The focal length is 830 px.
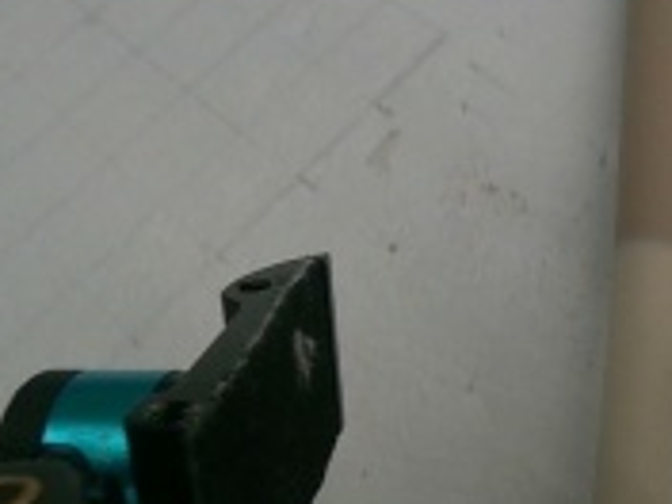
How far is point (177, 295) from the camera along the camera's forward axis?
179 mm

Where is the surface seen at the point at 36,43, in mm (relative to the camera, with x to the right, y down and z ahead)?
(-70, -50, 223)

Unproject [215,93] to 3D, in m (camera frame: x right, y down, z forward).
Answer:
(-0.026, -0.036, 0.200)

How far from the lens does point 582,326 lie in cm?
14.9

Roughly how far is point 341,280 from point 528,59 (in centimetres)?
6.4

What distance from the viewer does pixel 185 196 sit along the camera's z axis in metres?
0.189

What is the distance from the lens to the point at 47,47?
22.1 cm

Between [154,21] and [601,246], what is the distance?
12.4 centimetres

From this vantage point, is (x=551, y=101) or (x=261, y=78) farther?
(x=261, y=78)

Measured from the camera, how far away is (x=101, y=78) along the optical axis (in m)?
0.212

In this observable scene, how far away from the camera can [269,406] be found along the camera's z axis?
0.277 ft

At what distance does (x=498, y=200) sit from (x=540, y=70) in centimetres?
3.3

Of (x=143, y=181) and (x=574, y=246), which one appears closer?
(x=574, y=246)

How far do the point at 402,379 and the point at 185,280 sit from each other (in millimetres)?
52

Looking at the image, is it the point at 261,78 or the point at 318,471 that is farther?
the point at 261,78

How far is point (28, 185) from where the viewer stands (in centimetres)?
20.3

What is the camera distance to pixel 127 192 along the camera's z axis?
0.638 ft

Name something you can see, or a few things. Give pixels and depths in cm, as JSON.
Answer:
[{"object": "long pale wooden spatula", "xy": [662, 257], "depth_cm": 13.9}]
